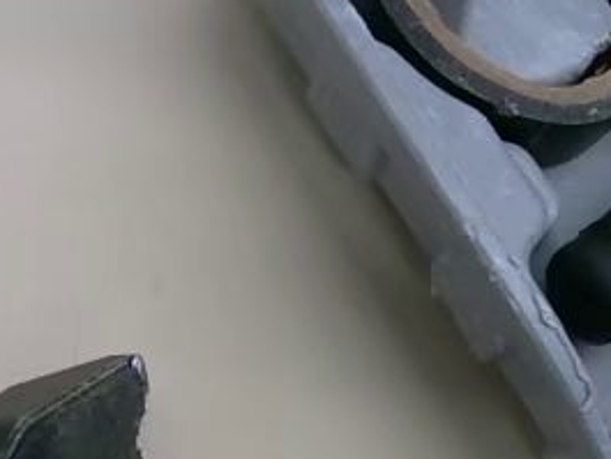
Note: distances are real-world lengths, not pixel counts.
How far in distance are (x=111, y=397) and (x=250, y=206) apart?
0.030m

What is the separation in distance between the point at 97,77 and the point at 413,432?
2.23 inches

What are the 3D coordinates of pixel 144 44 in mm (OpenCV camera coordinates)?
(-19, -22, 116)

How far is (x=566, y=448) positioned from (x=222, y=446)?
1.51 inches

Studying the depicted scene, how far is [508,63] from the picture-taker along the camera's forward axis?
4.03 inches

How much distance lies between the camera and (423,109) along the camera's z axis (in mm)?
96

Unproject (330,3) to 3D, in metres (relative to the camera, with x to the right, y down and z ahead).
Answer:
(0.003, -0.023, 0.096)

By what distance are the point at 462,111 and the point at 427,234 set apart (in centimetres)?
1.4

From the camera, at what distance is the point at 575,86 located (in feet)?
0.339

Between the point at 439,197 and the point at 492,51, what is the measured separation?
0.021 metres

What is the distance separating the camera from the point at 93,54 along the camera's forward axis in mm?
115

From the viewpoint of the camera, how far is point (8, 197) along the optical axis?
0.109 metres

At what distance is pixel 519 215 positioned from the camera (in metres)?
0.094

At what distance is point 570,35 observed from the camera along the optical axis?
0.105 m

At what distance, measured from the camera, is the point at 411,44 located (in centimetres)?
9.8

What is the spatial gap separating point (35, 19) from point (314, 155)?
0.121ft

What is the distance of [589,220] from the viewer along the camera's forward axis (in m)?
0.112

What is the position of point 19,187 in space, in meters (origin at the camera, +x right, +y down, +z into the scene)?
(-0.032, -0.004, 0.109)
